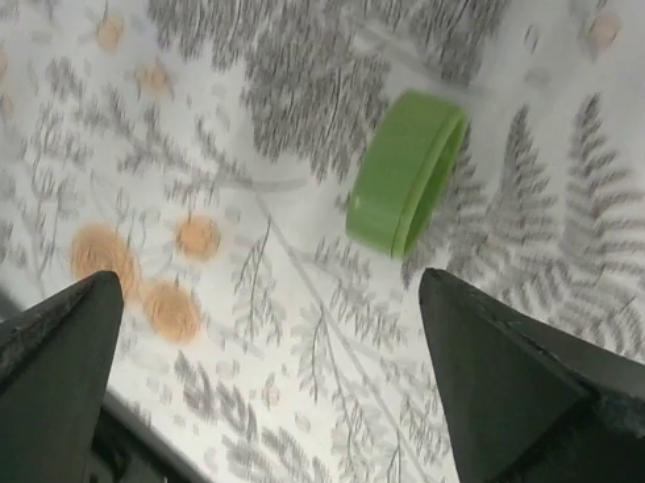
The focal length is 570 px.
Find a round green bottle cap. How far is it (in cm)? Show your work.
Pixel: (408, 162)
Opposite edges: (371, 247), (437, 98)
Size in the image = √((437 − 371)² + (247 − 98)²) = 163 px
Real size ≈ 5.0 cm
Depth = focal length × real size ÷ size in the image = 570 × 5.0 ÷ 163 = 17.5 cm
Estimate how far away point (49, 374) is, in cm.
10.4
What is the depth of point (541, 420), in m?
0.083
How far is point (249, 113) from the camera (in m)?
0.218
